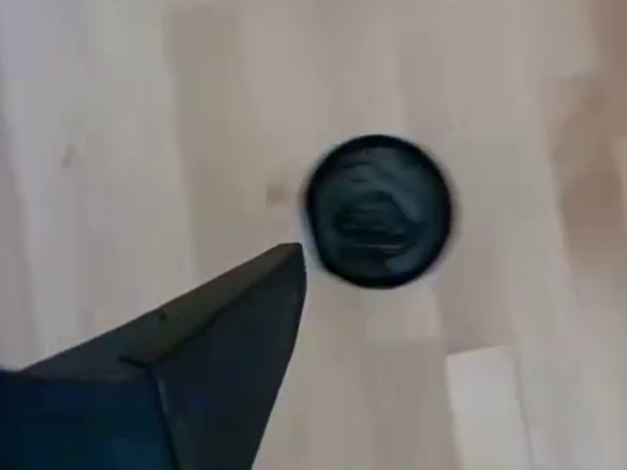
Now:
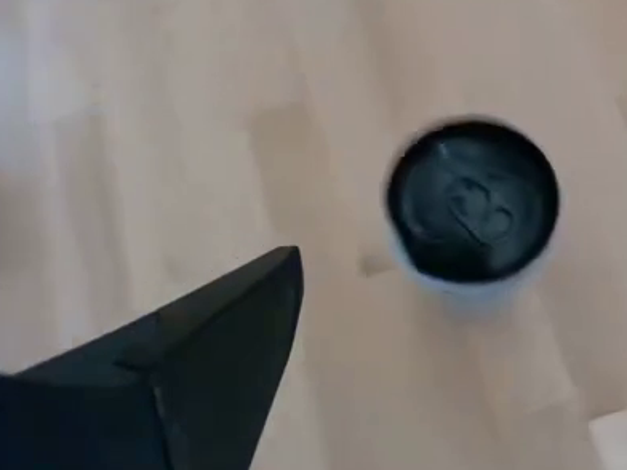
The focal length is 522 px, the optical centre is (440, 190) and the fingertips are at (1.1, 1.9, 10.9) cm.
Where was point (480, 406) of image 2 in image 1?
[357, 332]
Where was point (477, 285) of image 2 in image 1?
[381, 287]
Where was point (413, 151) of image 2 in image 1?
[337, 163]
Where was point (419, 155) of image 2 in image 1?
[338, 167]
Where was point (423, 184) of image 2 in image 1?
[339, 195]
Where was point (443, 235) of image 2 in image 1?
[354, 241]
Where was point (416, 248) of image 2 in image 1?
[328, 252]
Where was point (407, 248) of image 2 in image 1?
[319, 250]
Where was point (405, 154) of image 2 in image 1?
[329, 164]
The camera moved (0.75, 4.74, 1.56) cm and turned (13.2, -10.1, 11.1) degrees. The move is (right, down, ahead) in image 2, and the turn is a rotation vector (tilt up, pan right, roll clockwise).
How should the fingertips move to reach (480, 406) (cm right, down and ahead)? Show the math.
Match in image 1: (357, 332)
Lens distortion: small
Corrected for the turn = (357, 332) rotated by (-13.2, 10.1, -11.1) degrees = (490, 476)
Shift in y = 476 - 406 = 70 px
Pixels from centre = 476 - 190 = 286 px
Depth = (focal length * move down - pixels from centre * move ahead) / shift = (522 * 4.74 - 286 * 1.56) / 70 = (2474.28 - 446.16) / 70 = 2028.12 / 70 = 29.0 cm
Right of the camera = (x - centre x) * depth / focal length = (480 - 440) * 29.0 / 522 = 2.2 cm
Down from the camera = (y - centre y) * depth / focal length = (406 - 190) * 29.0 / 522 = 12.0 cm
From the fingertips = (right, down, depth) - fingertips = (2.2, 12.0, 29.0) - (1.1, 1.9, 10.9) = (1.1, 10.1, 18.1) cm
Is that point where the fingertips would close? no
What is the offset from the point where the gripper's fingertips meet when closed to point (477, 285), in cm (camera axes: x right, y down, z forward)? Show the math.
Match in image 1: (381, 287)
Lens distortion: small
Corrected for the turn = (381, 287) rotated by (-13.2, 10.1, -11.1) degrees = (506, 420)
Shift in y = 420 - 285 = 135 px
Pixels from centre = 420 - 190 = 230 px
Depth = (focal length * move down - pixels from centre * move ahead) / shift = (522 * 4.74 - 230 * 1.56) / 135 = (2474.28 - 358.8) / 135 = 2115.48 / 135 = 15.7 cm
Right of the camera = (x - centre x) * depth / focal length = (477 - 440) * 15.7 / 522 = 1.1 cm
Down from the camera = (y - centre y) * depth / focal length = (285 - 190) * 15.7 / 522 = 2.9 cm
From the fingertips = (right, down, depth) - fingertips = (1.1, 2.9, 15.7) - (1.1, 1.9, 10.9) = (0.0, 1.0, 4.8) cm
Is that point where the fingertips would close? no
